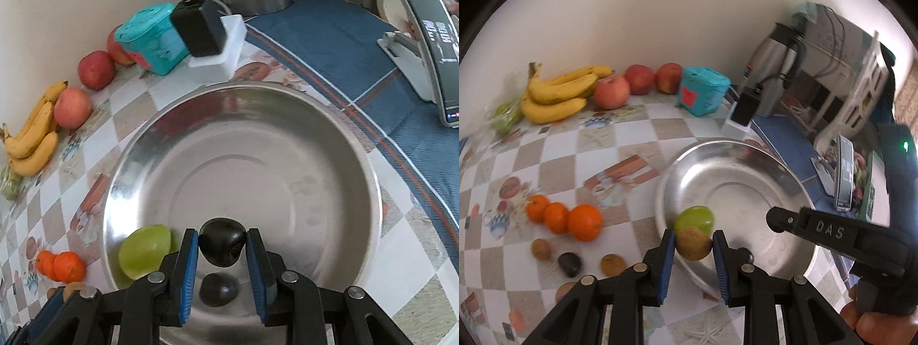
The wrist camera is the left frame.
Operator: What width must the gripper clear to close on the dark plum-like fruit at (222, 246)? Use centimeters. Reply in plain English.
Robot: The real width of the dark plum-like fruit at (222, 246) is roughly 2.6 cm.
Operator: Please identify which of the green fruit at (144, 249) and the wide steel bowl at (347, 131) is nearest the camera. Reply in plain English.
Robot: Looking at the green fruit at (144, 249) and the wide steel bowl at (347, 131), the camera sits closer to the wide steel bowl.
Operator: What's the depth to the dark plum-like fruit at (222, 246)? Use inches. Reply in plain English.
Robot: The z-distance from the camera to the dark plum-like fruit at (222, 246) is 4.5 in.
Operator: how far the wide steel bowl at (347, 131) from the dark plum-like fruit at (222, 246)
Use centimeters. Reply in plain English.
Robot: Going straight from the wide steel bowl at (347, 131) to the dark plum-like fruit at (222, 246) covers 11.8 cm.
